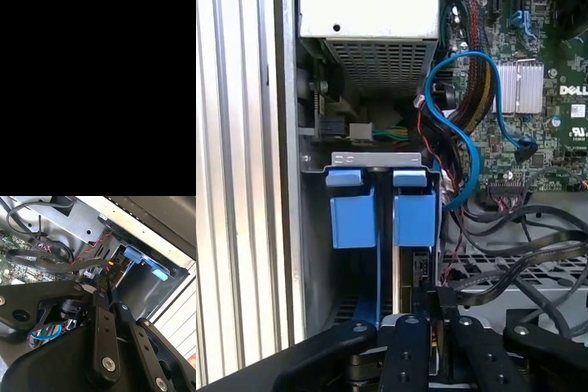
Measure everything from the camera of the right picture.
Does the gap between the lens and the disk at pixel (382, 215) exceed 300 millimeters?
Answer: No
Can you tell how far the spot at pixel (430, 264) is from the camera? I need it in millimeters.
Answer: Measured from the camera, the spot at pixel (430, 264) is 170 millimeters away.
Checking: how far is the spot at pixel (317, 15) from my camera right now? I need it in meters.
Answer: Looking through the camera, the spot at pixel (317, 15) is about 0.144 meters away.
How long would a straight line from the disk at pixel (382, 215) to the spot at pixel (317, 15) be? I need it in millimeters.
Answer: A straight line from the disk at pixel (382, 215) to the spot at pixel (317, 15) would be 100 millimeters long.
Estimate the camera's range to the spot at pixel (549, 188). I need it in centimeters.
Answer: In camera coordinates, the spot at pixel (549, 188) has a depth of 29.4 centimeters.
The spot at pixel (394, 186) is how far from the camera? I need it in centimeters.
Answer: The camera sees the spot at pixel (394, 186) at a depth of 16.1 centimeters.
